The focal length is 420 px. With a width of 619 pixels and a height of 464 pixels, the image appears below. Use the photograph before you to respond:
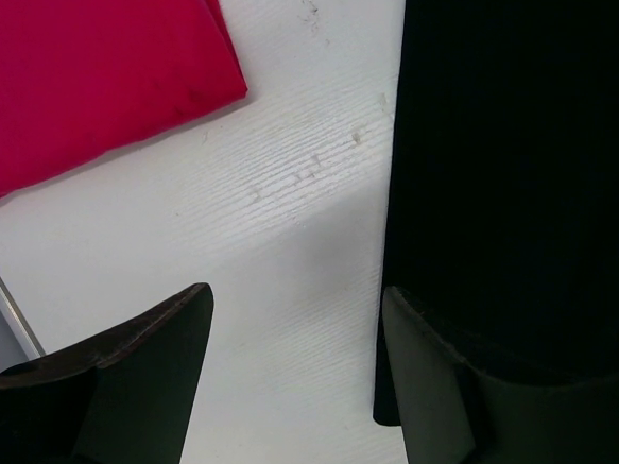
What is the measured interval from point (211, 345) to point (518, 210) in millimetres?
231

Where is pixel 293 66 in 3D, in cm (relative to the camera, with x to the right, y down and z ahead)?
(-1.0, -10.8, 27.5)

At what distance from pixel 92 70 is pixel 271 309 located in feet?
0.619

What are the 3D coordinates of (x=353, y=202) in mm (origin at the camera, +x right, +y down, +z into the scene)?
(29, -20, 280)

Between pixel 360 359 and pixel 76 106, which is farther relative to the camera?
pixel 360 359

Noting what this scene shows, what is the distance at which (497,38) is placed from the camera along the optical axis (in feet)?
0.857

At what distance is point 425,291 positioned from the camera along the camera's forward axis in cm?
28.0

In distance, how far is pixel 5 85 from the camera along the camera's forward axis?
0.849 feet

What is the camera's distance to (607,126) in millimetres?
261

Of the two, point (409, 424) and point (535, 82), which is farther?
point (535, 82)

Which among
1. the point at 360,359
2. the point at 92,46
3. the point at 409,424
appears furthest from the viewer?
the point at 360,359

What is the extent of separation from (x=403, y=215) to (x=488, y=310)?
8.8 centimetres

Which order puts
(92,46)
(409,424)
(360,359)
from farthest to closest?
1. (360,359)
2. (92,46)
3. (409,424)

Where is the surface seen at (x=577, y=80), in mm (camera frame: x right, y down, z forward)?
(168, -95, 260)

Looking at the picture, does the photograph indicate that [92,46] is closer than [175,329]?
No

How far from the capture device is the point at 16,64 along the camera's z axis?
0.257m

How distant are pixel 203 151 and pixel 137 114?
0.047 m

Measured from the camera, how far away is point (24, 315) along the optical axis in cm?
30.8

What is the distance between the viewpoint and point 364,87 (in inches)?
10.73

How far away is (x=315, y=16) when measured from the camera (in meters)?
0.270

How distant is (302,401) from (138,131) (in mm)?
216

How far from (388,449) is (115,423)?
0.268 m

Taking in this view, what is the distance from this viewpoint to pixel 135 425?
86 millimetres
